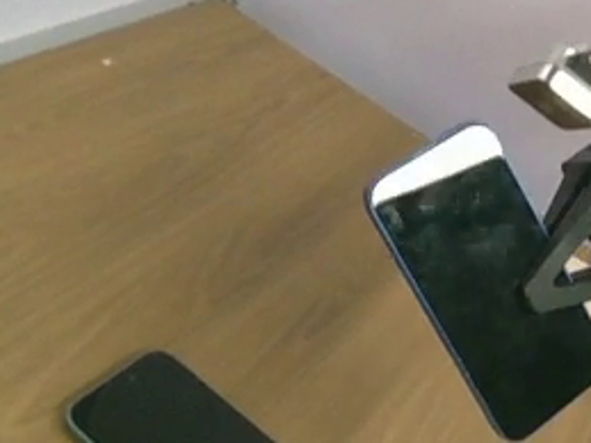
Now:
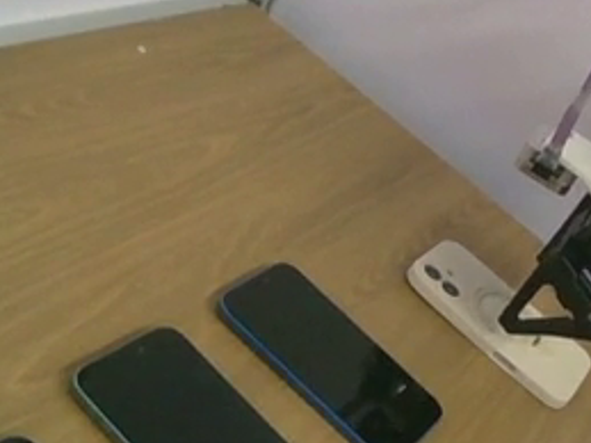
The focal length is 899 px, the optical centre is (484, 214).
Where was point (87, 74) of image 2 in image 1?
[53, 95]
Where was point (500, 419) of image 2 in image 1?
hidden
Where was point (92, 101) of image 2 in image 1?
[60, 123]
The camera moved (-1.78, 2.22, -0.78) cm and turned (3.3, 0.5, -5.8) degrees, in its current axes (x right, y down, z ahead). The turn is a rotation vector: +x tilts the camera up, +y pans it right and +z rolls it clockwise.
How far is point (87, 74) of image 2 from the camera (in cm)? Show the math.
In image 1: (53, 95)
Lens distortion: small
With the camera's turn undone = (53, 95) rotated by (-3.3, -0.5, 5.8) degrees = (58, 104)
Parallax in y = 104 - 74 = 30 px
Pixels from centre = 104 - 214 = -110 px
Depth = (focal length * move down - pixels from centre * move ahead) / parallax = (899 * 2.22 - (-110) * (-0.78)) / 30 = (1995.78 - 85.8) / 30 = 1909.98 / 30 = 63.7 cm
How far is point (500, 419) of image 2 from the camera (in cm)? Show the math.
In image 1: hidden, so can't triangulate
Depth by eye: about 60.6 cm
